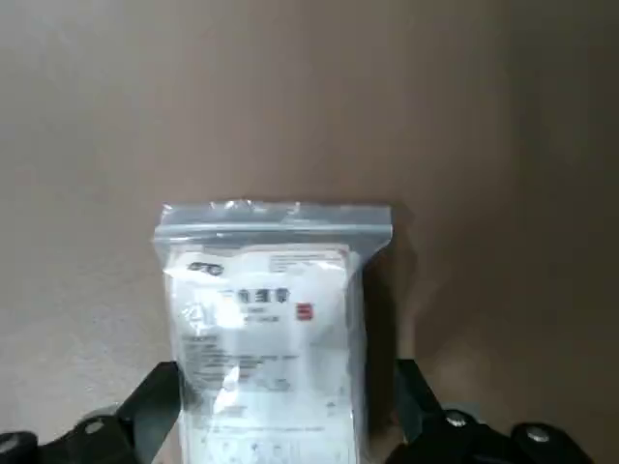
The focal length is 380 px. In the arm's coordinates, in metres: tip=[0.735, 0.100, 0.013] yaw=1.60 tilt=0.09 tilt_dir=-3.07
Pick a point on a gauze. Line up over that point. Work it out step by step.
Gauze: at (267, 333)
Spot straight below the gripper: (290, 364)
Error right in the image ≈ -0.006 m
Error up in the image ≈ 0.020 m
Image right, in the arm's axes = (cos(yaw), sin(yaw)) = (cos(1.60), sin(1.60)) = (-0.029, 1.000)
Image up, in the arm's axes = (-sin(yaw), cos(yaw)) = (-1.000, -0.029)
Move = error right × image right + error up × image up = -0.006 × (-0.029, 1.000) + 0.020 × (-1.000, -0.029) = (-0.020, -0.007) m
Target = tip + move = (0.735, 0.100) + (-0.020, -0.007) = (0.715, 0.093) m
Length of the move = √((-0.020)² + (-0.007)²) = 0.021 m
Lined up already (within 0.02 m)? 0.021 ≥ 0.02, so no
